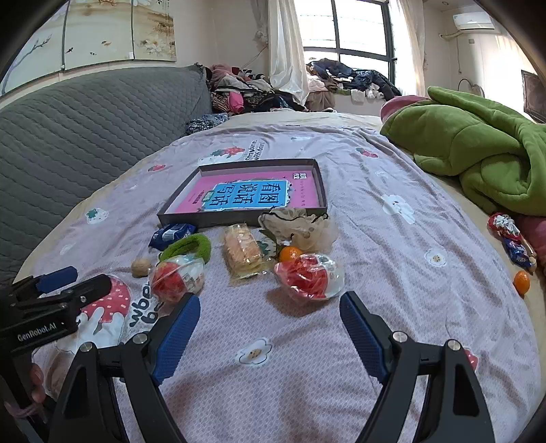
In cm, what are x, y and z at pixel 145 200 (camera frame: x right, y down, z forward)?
(-31.3, -9.5, 44.8)

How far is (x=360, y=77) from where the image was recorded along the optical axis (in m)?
2.00

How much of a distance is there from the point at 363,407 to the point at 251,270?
188mm

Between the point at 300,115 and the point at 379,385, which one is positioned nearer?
the point at 379,385

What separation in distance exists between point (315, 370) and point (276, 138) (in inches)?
29.24

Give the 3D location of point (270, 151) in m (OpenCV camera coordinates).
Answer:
(-0.001, -0.273, 0.617)

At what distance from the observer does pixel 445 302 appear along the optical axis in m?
0.18

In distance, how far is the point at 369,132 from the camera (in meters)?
0.72

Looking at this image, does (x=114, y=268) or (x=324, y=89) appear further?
(x=324, y=89)

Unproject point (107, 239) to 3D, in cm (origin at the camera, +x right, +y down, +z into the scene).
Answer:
(-34.7, 0.1, 34.6)

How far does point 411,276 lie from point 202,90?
184.0 centimetres

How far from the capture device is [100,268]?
0.874 feet

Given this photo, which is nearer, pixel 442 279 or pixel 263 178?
pixel 442 279

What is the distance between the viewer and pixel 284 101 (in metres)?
1.91

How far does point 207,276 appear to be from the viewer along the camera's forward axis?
0.25 m

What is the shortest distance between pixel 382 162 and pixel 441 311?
18.67 inches

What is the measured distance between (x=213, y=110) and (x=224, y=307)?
1.88m

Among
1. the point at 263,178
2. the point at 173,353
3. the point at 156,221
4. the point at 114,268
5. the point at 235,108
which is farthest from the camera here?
the point at 235,108

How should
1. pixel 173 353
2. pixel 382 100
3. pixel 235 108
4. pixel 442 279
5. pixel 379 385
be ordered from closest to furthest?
pixel 173 353, pixel 379 385, pixel 442 279, pixel 235 108, pixel 382 100

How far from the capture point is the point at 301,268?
19.1 cm

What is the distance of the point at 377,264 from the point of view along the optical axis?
0.24 meters

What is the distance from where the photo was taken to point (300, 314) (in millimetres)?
200

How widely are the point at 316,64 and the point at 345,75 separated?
1.415 ft
